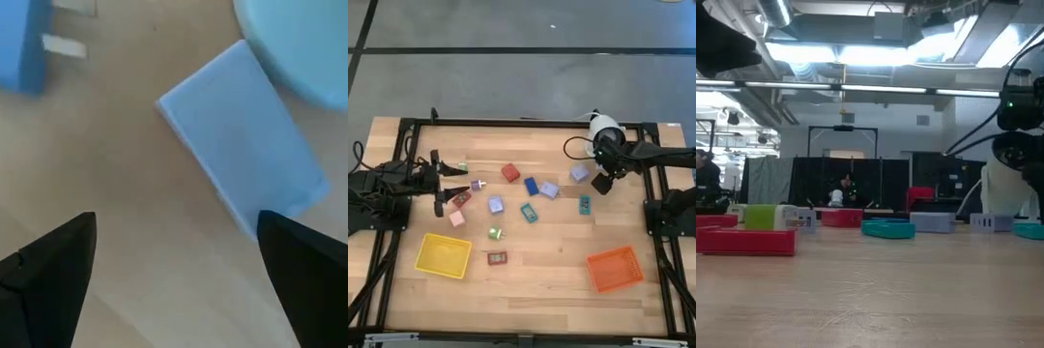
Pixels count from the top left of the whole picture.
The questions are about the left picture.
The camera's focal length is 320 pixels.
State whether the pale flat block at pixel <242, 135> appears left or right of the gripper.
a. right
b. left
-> a
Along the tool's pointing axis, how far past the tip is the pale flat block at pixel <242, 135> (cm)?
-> 0.7 cm
